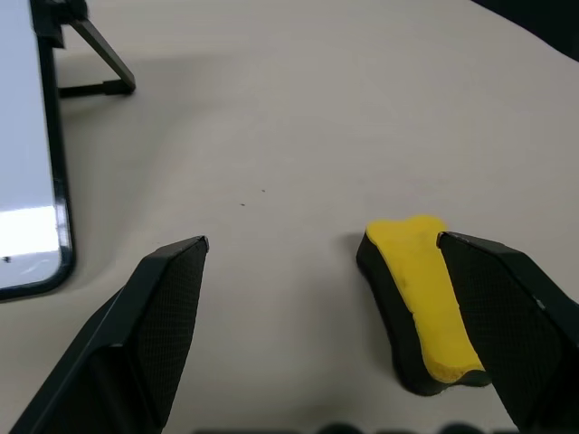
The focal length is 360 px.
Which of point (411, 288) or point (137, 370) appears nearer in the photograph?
point (137, 370)

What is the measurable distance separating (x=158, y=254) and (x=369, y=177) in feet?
0.49

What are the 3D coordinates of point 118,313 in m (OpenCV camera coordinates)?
(-0.029, 0.017, 0.063)

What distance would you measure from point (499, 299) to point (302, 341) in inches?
3.16

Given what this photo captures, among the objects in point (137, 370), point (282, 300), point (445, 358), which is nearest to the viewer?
point (137, 370)

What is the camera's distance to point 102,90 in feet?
0.80

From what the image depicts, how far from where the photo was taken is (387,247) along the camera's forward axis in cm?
13.9

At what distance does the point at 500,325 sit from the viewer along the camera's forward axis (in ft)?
0.24

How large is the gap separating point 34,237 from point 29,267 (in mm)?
12

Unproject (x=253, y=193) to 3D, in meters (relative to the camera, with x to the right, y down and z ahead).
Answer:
(-0.017, -0.013, 0.192)

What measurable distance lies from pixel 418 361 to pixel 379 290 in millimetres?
33

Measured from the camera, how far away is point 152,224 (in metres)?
0.17

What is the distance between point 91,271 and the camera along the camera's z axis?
0.514 ft

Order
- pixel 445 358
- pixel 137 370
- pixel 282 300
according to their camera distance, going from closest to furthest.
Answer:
pixel 137 370, pixel 445 358, pixel 282 300

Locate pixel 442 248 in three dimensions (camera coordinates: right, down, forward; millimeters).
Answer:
(45, 9, 101)

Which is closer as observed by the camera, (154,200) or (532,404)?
(532,404)

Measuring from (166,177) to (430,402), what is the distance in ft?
0.53

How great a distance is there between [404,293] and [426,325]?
0.01m

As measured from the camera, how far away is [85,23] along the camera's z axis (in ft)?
0.56

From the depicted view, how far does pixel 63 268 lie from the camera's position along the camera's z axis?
5.80 inches

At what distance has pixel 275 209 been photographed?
0.18 m

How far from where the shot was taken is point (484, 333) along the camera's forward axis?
0.259 ft

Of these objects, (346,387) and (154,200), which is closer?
(346,387)
